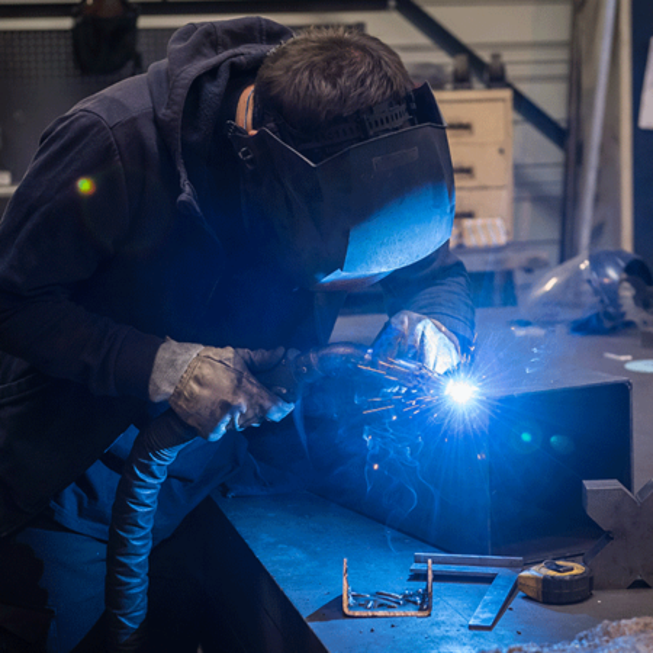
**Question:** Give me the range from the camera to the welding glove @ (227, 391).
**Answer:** around 1395 mm

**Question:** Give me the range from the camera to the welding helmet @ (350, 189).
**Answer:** around 1293 mm

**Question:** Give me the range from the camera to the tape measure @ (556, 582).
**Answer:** around 1290 mm

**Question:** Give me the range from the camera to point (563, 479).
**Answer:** around 1505 mm

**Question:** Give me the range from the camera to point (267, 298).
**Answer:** around 1610 mm

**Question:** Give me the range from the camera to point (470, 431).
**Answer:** around 1392 mm

